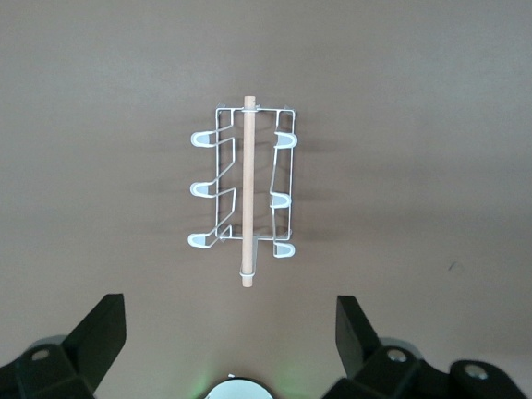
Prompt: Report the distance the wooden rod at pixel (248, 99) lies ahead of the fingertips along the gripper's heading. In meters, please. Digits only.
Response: 0.282

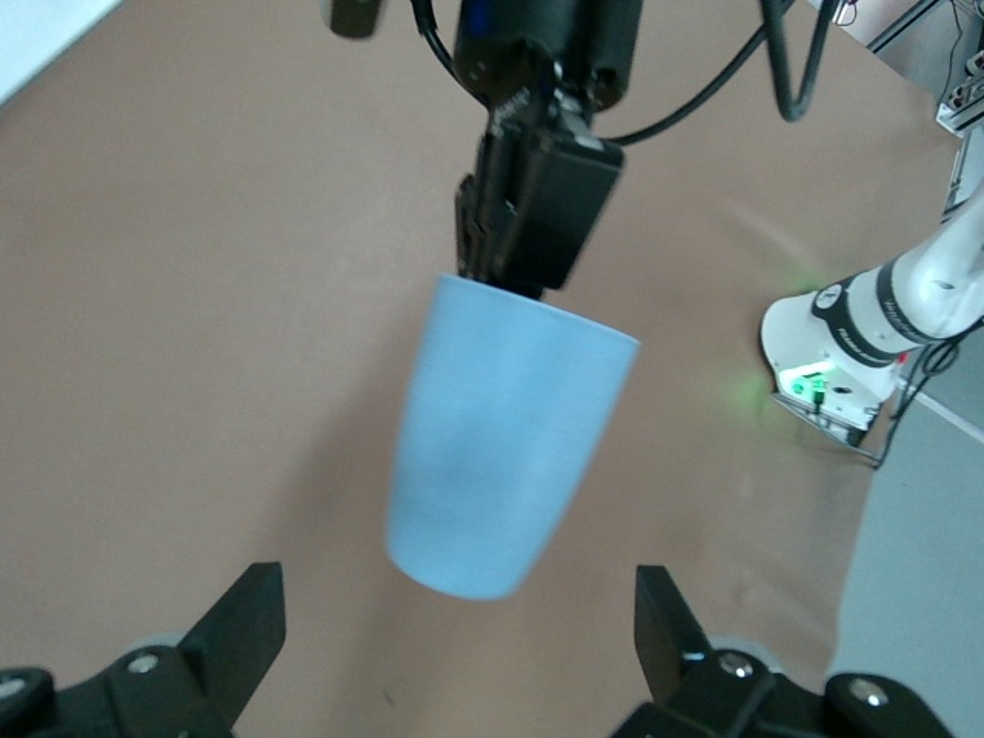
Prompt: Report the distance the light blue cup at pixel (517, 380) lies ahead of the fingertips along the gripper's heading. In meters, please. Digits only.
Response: 0.042

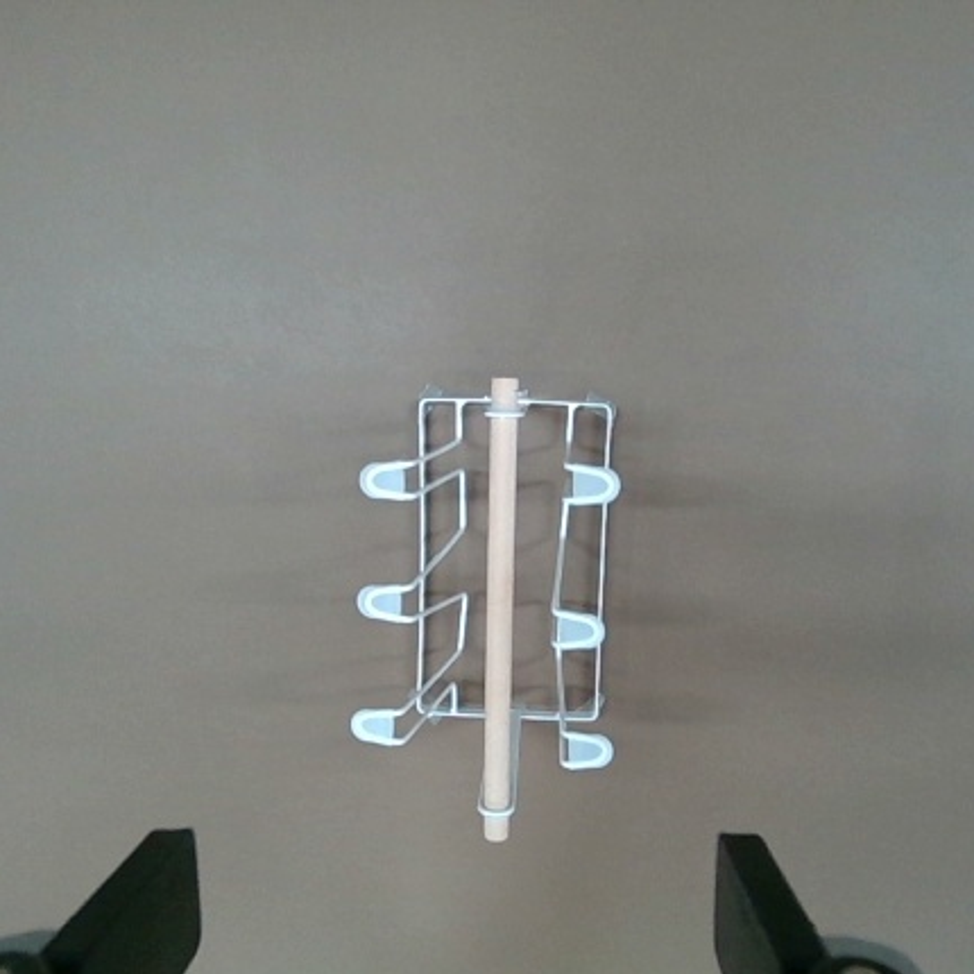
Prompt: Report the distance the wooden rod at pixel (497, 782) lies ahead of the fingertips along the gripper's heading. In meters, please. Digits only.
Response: 0.303

